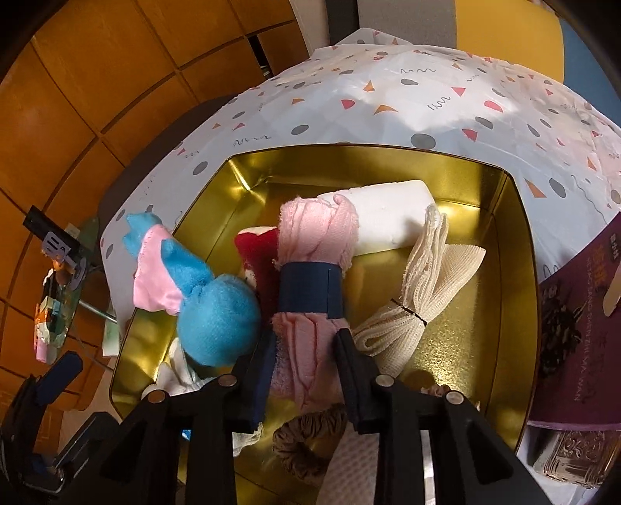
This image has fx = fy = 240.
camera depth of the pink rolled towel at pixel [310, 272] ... 5.0 in.
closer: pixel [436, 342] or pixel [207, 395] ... Pixel [207, 395].
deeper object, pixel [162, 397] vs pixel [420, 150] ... Pixel [420, 150].
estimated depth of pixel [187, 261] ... 5.4 in.
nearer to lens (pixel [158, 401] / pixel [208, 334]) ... Pixel [158, 401].
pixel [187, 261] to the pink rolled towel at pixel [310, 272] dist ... 3.0 in.
